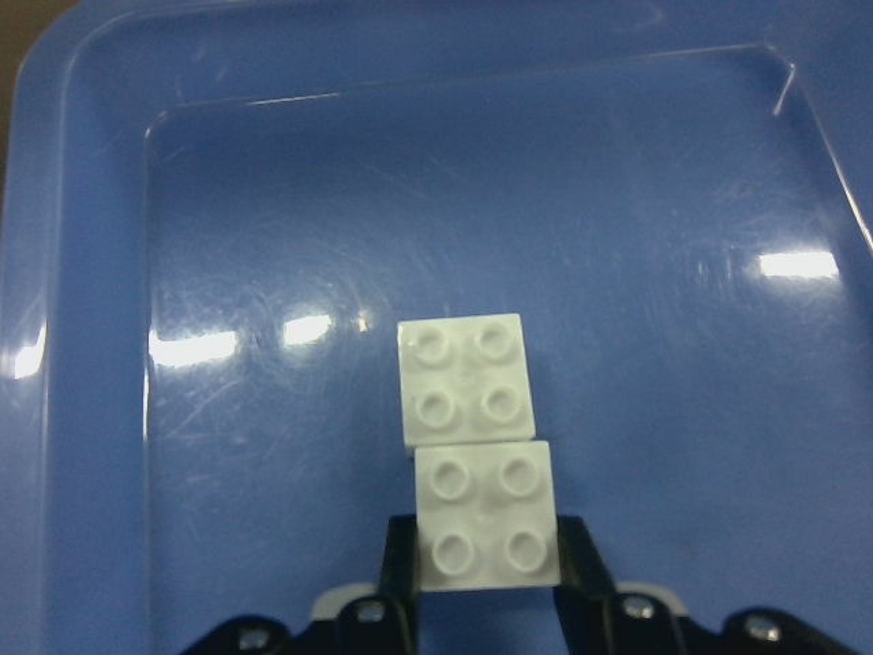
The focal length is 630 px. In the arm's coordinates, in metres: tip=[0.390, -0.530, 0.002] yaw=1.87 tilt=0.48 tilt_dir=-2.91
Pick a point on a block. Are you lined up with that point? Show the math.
Block: pixel (483, 497)
Going straight down, the gripper lands at: (487, 560)
Error right in the picture ≈ -0.003 m
Error up in the picture ≈ 0.013 m
Picture right, in the arm's axes = (cos(yaw), sin(yaw)) = (cos(1.87), sin(1.87)) = (-0.295, 0.956)
Picture up, in the arm's axes = (-sin(yaw), cos(yaw)) = (-0.956, -0.295)
Move = error right × picture right + error up × picture up = -0.003 × (-0.295, 0.956) + 0.013 × (-0.956, -0.295) = (-0.012, -0.007) m
Target = tip + move = (0.390, -0.530) + (-0.012, -0.007) = (0.378, -0.537) m
Distance to move = √((-0.012)² + (-0.007)²) = 0.014 m
Lined up (within 0.02 m)? 0.014 < 0.02, so yes
